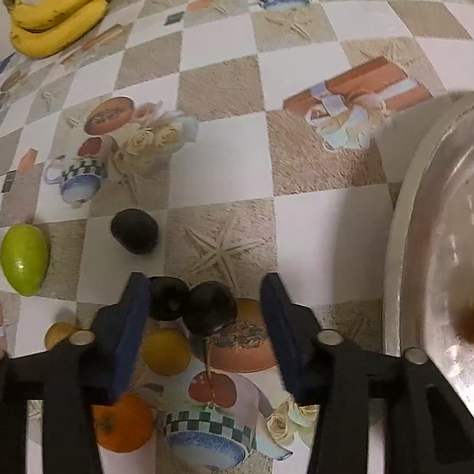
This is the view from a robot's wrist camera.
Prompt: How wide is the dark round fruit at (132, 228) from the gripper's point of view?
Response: 0.029 metres

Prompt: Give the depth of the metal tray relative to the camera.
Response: 0.117 metres

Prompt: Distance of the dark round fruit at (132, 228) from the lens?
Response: 0.168 metres

